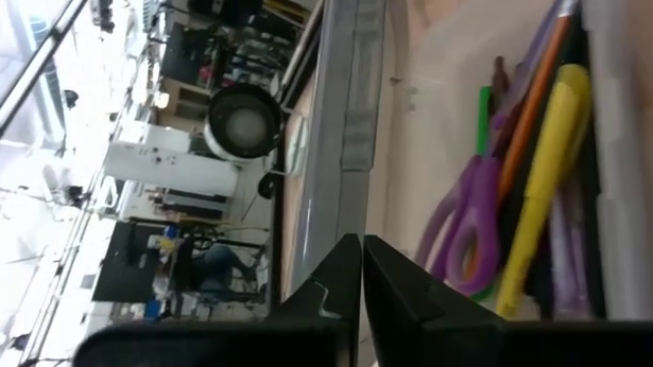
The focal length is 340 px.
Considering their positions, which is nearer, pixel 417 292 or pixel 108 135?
pixel 417 292

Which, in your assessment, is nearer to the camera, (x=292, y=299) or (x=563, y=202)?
(x=292, y=299)

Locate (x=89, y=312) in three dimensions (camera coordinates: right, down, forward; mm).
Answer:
(-2662, 1450, 3817)

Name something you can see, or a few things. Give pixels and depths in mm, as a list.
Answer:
- yellow marker (544, 186): 154 mm

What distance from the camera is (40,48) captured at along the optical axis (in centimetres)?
301.5

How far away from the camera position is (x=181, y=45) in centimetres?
334.8

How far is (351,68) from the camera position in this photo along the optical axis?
11.9cm

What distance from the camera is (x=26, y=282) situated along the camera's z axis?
3696 mm

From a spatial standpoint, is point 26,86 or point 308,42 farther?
point 26,86

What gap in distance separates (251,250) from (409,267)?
3.605m

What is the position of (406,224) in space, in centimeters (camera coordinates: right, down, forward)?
(6.4, 3.3, 27.8)

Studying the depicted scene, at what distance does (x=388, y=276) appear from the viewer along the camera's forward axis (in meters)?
0.076

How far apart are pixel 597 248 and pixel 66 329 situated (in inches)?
190.82

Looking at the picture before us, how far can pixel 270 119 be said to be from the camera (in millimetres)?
517

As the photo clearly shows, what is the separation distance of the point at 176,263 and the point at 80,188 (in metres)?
2.116

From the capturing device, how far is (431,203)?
0.255 meters

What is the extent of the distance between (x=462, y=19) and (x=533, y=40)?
93mm

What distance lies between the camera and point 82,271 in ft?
12.872
